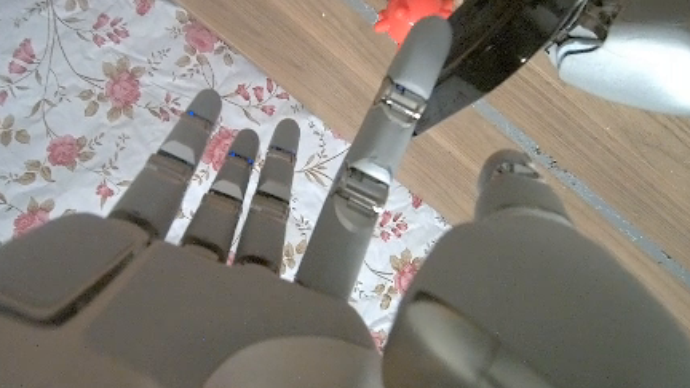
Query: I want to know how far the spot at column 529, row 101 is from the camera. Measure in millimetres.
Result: 390 mm.
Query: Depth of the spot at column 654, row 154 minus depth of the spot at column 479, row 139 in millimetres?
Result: -99 mm.
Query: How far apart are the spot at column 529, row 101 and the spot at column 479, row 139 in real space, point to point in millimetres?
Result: 90 mm.
